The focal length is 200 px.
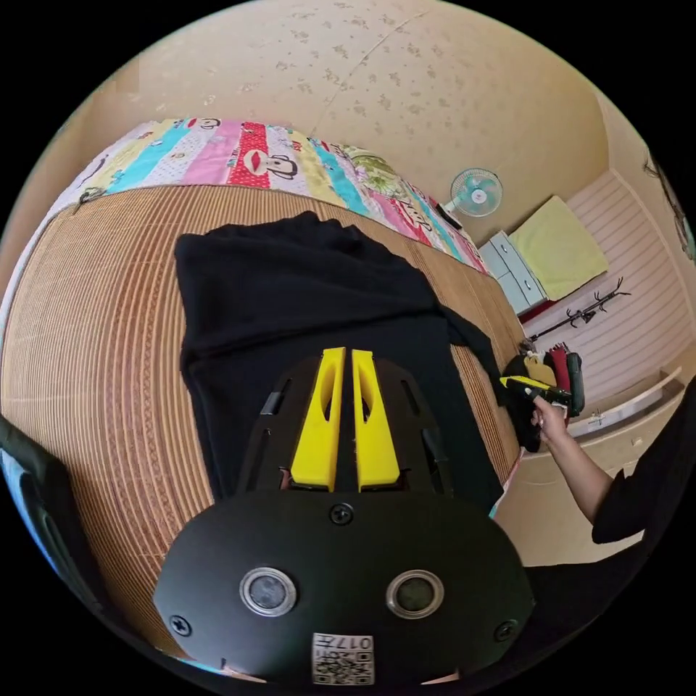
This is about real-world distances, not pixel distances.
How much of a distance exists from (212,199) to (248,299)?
0.28 metres

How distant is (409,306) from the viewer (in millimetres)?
373

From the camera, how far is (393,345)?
337 mm

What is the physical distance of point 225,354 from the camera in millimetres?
200

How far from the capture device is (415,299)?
396 millimetres

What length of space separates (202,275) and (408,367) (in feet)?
1.08

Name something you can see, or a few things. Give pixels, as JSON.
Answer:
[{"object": "ribbed woven straw mat", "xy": [101, 341]}, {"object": "bright striped cartoon-print sheet", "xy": [246, 156]}]

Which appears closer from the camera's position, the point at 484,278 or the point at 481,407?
the point at 481,407

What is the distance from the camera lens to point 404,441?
0.07 meters

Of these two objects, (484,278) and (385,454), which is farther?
(484,278)

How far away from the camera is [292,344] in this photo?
24.7 centimetres

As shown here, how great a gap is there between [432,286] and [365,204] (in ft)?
1.18

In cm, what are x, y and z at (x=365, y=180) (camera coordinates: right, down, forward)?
(6.3, -77.6, 70.1)

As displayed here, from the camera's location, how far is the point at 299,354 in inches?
9.71

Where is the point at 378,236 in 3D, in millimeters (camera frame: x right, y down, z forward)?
(75, -325, 498)

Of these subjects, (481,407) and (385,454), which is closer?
(385,454)

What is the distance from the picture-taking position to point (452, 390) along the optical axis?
374mm

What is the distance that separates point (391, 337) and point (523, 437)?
605mm
